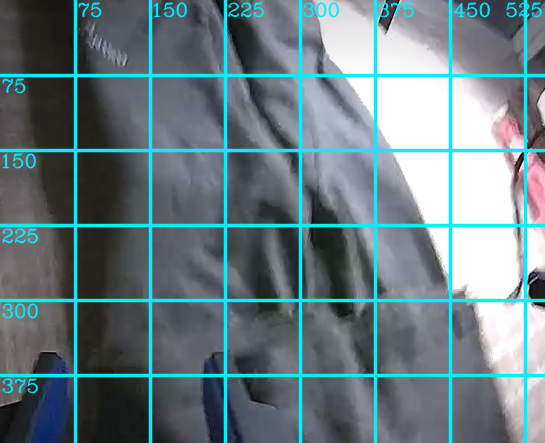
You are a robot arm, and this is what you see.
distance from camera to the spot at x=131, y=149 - 8.5 inches
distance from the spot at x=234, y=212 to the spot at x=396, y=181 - 5.6 inches
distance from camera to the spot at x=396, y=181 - 13.0 inches
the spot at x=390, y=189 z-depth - 12.6 inches
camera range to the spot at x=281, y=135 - 11.3 inches
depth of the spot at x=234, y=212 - 9.4 inches
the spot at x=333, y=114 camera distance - 13.1 inches
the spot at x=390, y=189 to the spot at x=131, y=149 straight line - 7.1 inches
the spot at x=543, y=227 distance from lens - 19.2 inches
